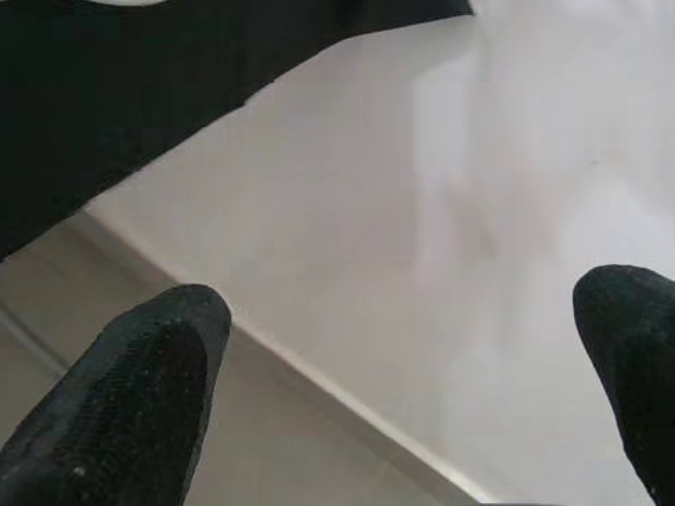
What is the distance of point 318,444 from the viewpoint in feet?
2.824

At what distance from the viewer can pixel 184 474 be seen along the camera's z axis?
0.083 m

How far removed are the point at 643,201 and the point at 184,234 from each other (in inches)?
24.47

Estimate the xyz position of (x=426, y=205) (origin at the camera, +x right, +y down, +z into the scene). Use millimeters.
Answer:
(89, -48, 559)

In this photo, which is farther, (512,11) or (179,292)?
(512,11)

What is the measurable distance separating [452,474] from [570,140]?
558 millimetres

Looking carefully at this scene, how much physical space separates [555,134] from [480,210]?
106 millimetres

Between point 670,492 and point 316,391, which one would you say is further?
point 316,391

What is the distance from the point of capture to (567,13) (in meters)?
0.395

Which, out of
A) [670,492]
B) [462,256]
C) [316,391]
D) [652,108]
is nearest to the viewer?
[670,492]

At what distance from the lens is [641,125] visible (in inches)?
16.20

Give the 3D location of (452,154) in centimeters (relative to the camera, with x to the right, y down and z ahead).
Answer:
(10.6, -9.1, 51.2)

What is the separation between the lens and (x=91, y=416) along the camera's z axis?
6.6cm

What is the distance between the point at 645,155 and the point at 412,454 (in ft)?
1.867

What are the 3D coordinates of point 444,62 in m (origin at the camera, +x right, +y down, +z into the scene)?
(0.091, -0.160, 0.467)

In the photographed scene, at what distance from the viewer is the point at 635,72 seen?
39.4 centimetres

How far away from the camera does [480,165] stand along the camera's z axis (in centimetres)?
50.3

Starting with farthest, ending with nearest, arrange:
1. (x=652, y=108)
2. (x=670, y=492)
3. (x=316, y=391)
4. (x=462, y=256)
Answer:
(x=316, y=391)
(x=462, y=256)
(x=652, y=108)
(x=670, y=492)

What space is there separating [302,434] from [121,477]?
83.7cm

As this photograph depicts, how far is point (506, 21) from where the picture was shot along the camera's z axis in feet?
1.383

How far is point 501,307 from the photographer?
22.74 inches

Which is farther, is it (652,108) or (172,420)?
(652,108)

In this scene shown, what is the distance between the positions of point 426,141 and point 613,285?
0.444 meters
